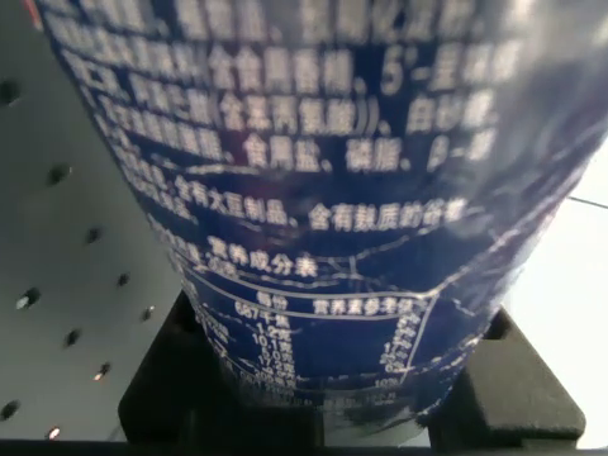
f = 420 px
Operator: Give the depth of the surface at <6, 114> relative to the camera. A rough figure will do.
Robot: Roughly 9 centimetres from the viewpoint.
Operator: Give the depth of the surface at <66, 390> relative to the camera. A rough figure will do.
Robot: Roughly 13 centimetres from the viewpoint.
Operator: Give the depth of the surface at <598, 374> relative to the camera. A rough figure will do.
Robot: Roughly 24 centimetres from the viewpoint.
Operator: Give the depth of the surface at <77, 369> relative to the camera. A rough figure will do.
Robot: Roughly 13 centimetres from the viewpoint.
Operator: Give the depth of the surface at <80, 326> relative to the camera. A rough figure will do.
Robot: Roughly 13 centimetres from the viewpoint.
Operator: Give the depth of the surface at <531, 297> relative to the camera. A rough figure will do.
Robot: Roughly 28 centimetres from the viewpoint.
